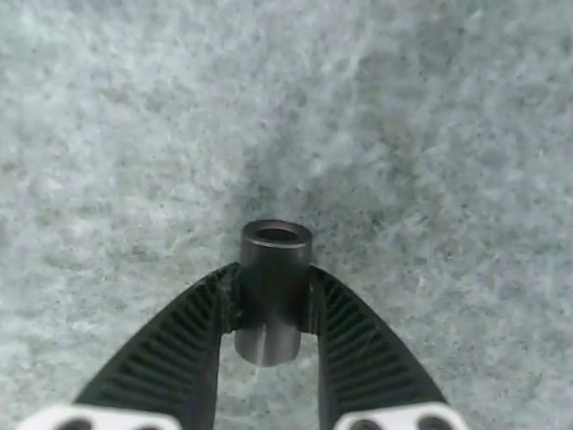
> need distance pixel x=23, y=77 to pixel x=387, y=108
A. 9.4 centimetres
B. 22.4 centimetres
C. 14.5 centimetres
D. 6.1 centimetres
A
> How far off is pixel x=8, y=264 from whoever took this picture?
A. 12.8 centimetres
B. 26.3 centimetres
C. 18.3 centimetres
A
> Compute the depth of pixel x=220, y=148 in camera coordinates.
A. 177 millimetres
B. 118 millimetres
B
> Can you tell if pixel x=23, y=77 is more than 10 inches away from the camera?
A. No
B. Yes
A
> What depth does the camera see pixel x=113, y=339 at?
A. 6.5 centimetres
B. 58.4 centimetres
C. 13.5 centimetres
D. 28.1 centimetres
C
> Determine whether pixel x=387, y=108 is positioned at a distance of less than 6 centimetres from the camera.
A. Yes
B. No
B
